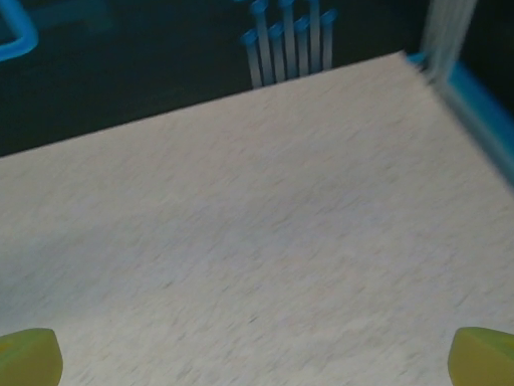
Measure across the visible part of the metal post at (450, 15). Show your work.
Actual size ≈ 5.8 cm
Endpoints: (429, 8), (470, 22)
Size in the image = sqrt((470 - 429)^2 + (22 - 8)^2) = 43 px
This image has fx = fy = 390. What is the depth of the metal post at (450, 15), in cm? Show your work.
Distance = focal length * actual size / size in the image = 390 * 5.8 / 43 = 52.6 cm
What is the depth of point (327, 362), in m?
0.360
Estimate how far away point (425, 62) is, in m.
0.596
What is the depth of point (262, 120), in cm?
56.0
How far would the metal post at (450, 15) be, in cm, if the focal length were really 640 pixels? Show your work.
Distance = focal length * actual size / size in the image = 640 * 5.8 / 43 = 86.3 cm
